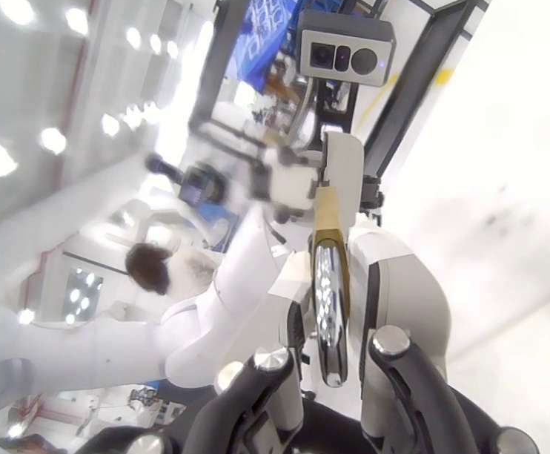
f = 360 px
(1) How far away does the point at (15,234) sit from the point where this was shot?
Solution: Around 437.0 centimetres
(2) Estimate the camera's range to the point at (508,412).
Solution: Around 21.8 centimetres
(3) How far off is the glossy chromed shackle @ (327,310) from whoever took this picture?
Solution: Around 10.3 centimetres
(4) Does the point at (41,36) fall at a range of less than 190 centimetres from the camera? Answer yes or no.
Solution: No
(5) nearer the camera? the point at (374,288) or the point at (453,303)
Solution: The point at (374,288)
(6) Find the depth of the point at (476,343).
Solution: Around 27.6 centimetres
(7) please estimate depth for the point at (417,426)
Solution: Around 6.5 centimetres
